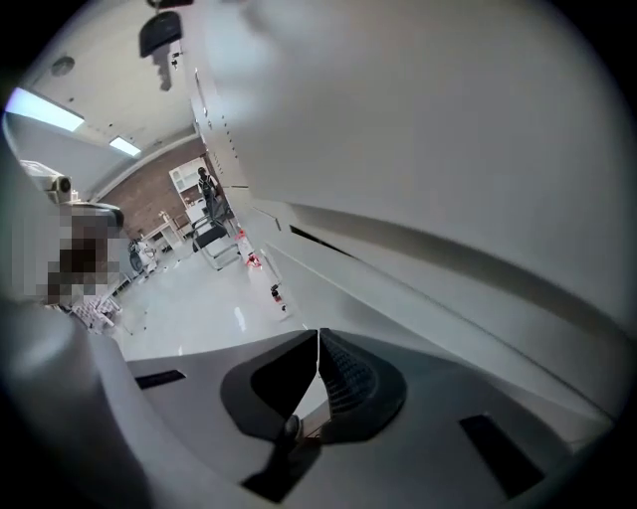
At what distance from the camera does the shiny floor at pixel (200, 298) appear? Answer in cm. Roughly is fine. 149 cm
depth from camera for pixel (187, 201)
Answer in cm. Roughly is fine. 286 cm
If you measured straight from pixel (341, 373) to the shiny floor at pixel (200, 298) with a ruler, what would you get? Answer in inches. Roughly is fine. 82 in
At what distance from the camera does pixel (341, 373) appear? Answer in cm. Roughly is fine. 8 cm
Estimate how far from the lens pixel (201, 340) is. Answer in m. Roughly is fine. 1.10 m
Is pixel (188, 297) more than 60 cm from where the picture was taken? yes
